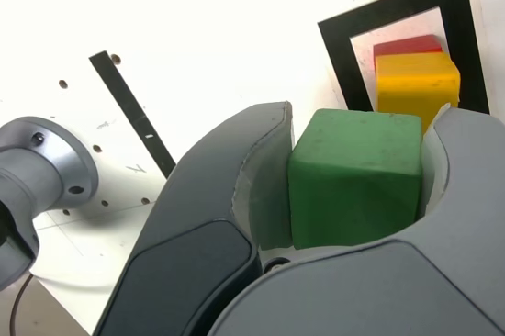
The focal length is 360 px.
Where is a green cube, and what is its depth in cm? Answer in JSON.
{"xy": [353, 165], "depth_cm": 10.4}
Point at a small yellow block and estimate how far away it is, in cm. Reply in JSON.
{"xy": [417, 83], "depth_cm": 18.3}
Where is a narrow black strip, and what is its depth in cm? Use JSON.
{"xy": [103, 64], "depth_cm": 30.0}
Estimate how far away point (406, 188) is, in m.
0.10
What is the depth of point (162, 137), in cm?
32.6
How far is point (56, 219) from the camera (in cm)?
41.0
